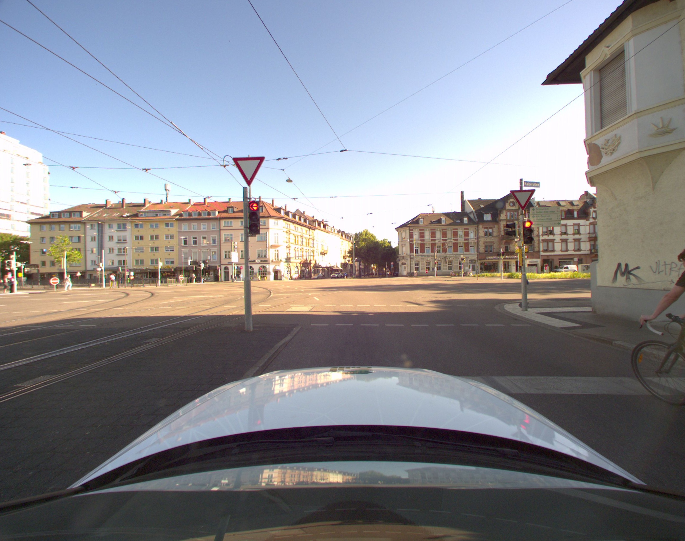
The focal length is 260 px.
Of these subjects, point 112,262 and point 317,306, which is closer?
point 317,306

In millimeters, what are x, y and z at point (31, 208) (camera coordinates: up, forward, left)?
(18476, 79018, 97452)

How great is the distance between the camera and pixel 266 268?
63.3 m

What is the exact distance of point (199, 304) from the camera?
11.9m

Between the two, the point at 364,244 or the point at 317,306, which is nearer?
the point at 317,306

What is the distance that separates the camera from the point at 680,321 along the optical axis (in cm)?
287

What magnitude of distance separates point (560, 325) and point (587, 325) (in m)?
0.52

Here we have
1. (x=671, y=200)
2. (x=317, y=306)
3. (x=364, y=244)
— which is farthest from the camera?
(x=364, y=244)

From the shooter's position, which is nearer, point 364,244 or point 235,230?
point 235,230

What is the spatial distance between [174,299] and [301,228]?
2199 inches

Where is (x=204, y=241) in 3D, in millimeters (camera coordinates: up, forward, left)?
(6752, 63348, 35309)

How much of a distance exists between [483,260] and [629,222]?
55530 mm

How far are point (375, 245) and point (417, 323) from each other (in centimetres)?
6195

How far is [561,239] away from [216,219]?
255ft

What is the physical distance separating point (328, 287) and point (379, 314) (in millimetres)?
14080

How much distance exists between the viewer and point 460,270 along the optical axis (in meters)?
57.6

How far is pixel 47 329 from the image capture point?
6.86 m

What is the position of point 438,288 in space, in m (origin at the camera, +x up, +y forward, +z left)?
(-1.41, 19.18, -6.82)

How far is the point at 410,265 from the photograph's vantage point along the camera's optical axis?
57.5m

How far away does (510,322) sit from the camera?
7.18 meters

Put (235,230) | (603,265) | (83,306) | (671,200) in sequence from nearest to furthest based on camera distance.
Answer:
(671,200) → (603,265) → (83,306) → (235,230)

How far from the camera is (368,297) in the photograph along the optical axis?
13.6 meters

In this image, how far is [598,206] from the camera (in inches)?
295
